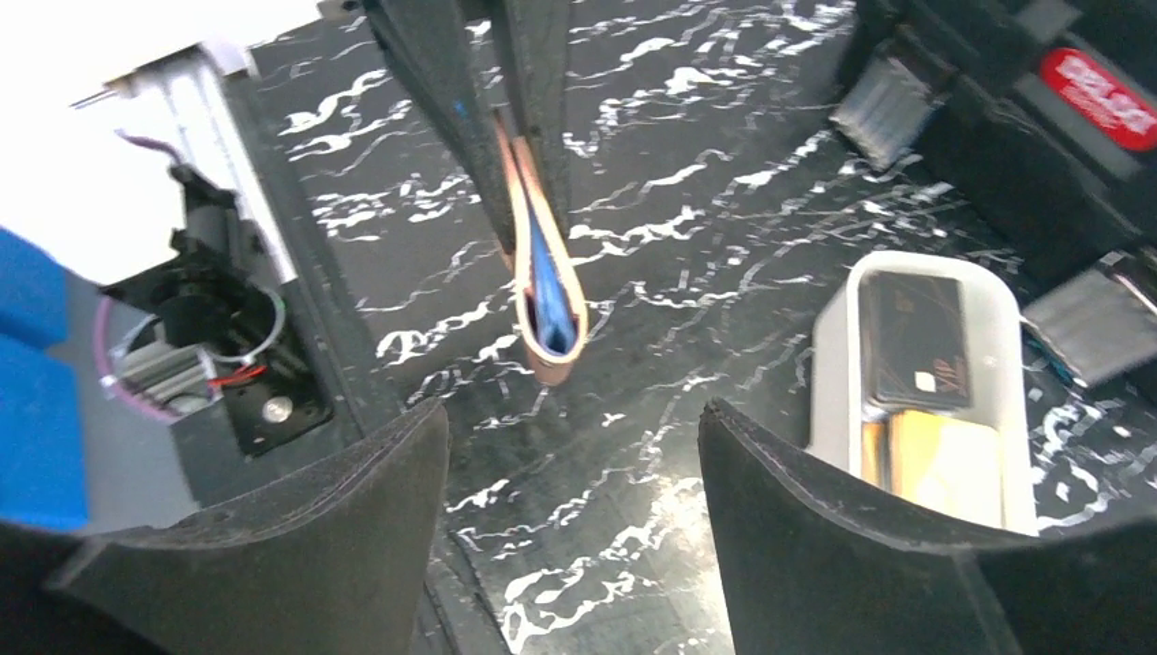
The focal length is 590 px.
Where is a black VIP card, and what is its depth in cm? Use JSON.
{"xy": [913, 344], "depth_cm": 37.1}
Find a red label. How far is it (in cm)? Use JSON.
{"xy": [1074, 75], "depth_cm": 36.3}
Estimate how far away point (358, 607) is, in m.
0.088
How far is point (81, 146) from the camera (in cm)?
27.7
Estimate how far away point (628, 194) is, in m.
0.506
